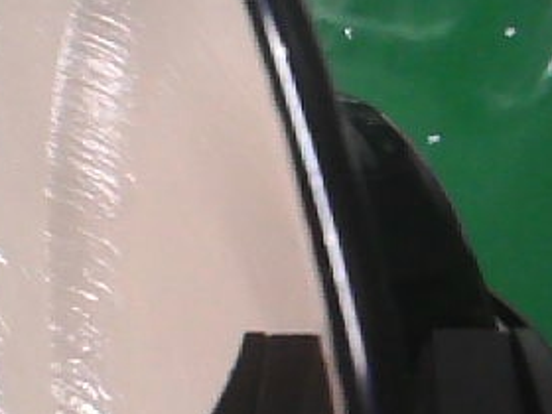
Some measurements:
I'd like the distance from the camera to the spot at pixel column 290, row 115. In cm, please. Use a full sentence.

In camera coordinates, the spot at pixel column 290, row 115 has a depth of 10.3 cm.

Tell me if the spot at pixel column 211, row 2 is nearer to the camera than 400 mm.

Yep.

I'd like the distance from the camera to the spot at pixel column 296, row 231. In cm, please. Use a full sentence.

The spot at pixel column 296, row 231 is at a depth of 16.0 cm.

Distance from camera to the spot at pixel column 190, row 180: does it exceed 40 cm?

Nope.

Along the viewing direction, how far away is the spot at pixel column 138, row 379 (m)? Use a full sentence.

The z-distance from the camera to the spot at pixel column 138, row 379 is 0.226 m.

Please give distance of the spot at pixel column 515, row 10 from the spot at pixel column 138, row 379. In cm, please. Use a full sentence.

Going straight from the spot at pixel column 515, row 10 to the spot at pixel column 138, row 379 covers 49.4 cm.

